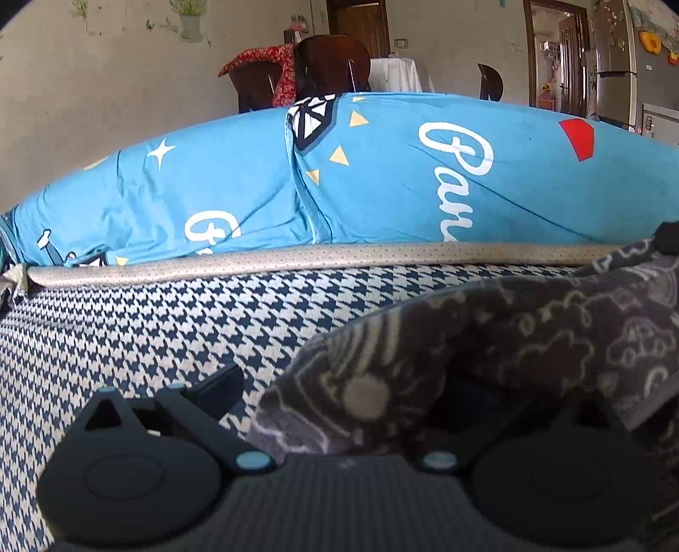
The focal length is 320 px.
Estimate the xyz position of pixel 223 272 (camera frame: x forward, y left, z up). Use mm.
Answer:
(341, 139, 24)

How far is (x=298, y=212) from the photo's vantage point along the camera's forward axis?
1.100 feet

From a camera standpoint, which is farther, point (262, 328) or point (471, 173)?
point (471, 173)

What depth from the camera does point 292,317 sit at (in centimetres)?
27.3

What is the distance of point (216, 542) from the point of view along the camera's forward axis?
35 millimetres

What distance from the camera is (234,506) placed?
0.045m

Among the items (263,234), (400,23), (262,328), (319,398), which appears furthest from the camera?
(400,23)

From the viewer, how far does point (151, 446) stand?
0.056 meters

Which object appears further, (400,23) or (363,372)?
(400,23)

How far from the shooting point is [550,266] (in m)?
0.297

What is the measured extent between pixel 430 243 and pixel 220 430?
29.5 cm

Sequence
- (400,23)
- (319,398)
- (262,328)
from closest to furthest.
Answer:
(319,398) → (262,328) → (400,23)

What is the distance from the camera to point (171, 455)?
5.5 centimetres

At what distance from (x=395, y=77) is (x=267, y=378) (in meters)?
1.768

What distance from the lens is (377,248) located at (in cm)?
32.5

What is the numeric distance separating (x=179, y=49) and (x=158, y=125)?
453 mm

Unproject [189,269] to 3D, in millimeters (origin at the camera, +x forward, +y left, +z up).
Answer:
(347, 188, 28)

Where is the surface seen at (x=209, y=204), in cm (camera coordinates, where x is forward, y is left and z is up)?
(34.6, 16.4, 10.7)

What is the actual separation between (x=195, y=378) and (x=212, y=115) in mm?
1670

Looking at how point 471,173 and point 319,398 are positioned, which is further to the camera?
point 471,173

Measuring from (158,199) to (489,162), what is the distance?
405mm

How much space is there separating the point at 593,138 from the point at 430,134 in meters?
0.225

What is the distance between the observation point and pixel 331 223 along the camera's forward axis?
33.8 centimetres
